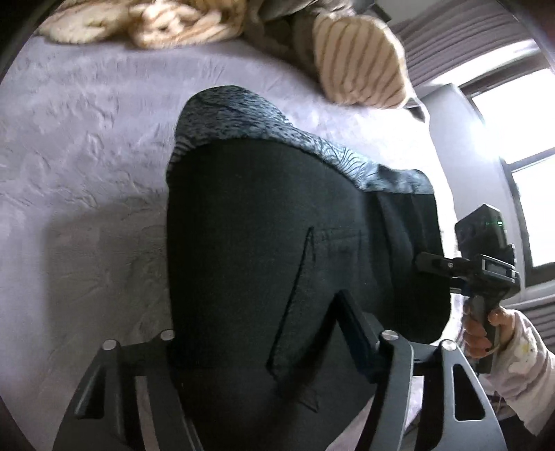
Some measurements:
viewer distance to the spot at pixel (412,142): 431 millimeters.
the spot at pixel (248,256) distance from lens: 83 millimeters.
estimated depth of the spot at pixel (151,241): 108 millimeters.
camera-to-spot at pixel (423,120) distance: 541 millimeters.
range to the spot at pixel (294,382): 81 millimeters.
the spot at pixel (266,202) z-depth: 92 millimeters.
